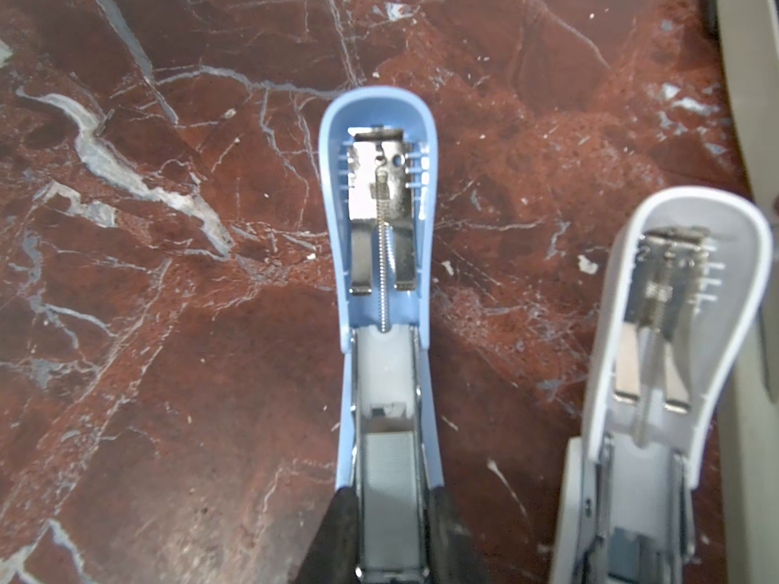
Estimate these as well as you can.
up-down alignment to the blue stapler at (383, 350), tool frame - up by 2.6 cm
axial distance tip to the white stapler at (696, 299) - 1.5 cm
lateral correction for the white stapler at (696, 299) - right
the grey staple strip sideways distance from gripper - right by 0.2 cm
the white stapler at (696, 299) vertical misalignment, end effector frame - up by 4.3 cm
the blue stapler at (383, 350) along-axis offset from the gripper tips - 2.2 cm
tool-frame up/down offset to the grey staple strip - up by 0.9 cm
